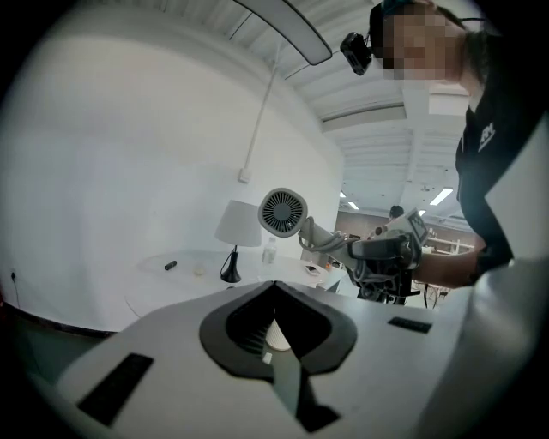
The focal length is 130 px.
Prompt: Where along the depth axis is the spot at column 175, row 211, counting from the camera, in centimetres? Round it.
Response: The camera is 65cm from the spot at column 175, row 211.

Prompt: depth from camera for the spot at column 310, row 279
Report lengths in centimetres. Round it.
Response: 74cm from the camera.

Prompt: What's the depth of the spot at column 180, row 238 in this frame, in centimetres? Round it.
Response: The depth is 68cm.

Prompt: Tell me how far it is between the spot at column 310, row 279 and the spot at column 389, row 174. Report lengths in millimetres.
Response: Looks like 3149mm.

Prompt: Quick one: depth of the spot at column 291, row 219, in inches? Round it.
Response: Approximately 7in.

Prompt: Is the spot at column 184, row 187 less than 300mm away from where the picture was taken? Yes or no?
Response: No.

